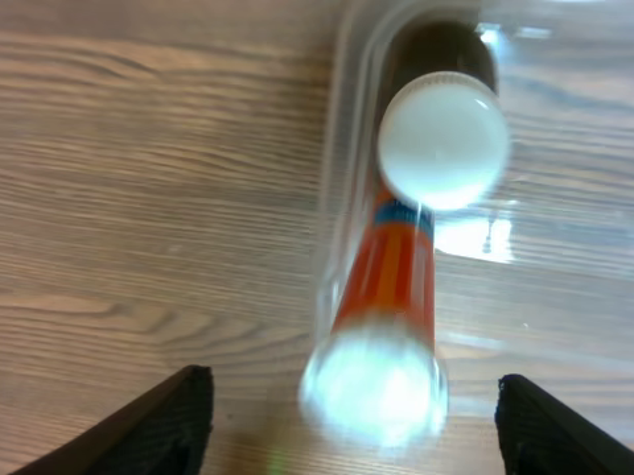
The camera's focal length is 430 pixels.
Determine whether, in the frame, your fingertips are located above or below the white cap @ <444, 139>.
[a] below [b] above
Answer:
[a]
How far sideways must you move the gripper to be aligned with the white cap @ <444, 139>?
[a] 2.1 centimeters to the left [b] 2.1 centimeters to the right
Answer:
[b]
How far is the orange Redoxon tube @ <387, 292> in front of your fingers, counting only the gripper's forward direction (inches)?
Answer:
0.8 inches
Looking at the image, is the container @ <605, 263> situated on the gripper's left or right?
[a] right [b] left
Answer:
[a]
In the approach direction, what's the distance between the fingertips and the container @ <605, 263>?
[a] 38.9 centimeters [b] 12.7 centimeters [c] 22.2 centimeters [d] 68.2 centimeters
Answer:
[b]
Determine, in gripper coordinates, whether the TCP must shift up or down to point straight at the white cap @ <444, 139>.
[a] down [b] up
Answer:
[b]
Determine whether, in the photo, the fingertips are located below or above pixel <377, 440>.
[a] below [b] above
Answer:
[b]
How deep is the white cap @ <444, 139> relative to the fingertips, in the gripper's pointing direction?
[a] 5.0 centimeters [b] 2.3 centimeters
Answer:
[b]
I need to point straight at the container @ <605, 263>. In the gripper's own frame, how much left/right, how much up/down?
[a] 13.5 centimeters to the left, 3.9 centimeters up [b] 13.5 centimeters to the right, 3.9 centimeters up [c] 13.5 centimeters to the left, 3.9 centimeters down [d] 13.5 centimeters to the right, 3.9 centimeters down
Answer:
[d]
